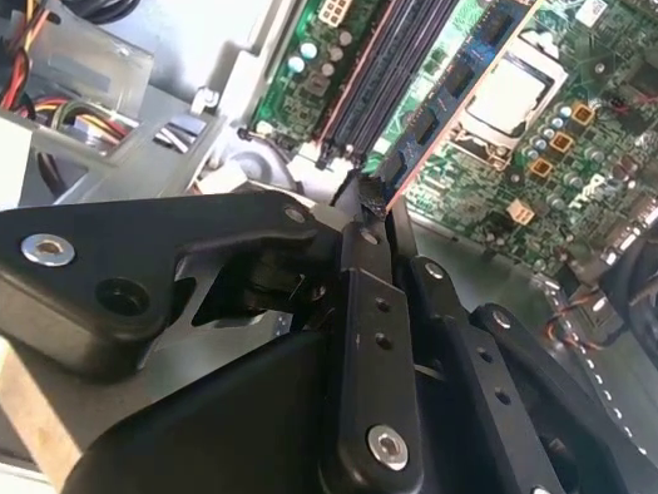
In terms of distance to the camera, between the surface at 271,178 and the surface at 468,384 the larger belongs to the surface at 271,178.
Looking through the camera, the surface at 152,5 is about 0.269 m away.
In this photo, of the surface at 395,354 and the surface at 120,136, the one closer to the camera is the surface at 395,354.
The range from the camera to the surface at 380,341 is 0.085 m.
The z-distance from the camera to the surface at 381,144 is 0.290 m.
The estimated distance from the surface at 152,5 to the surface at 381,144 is 0.147 m.
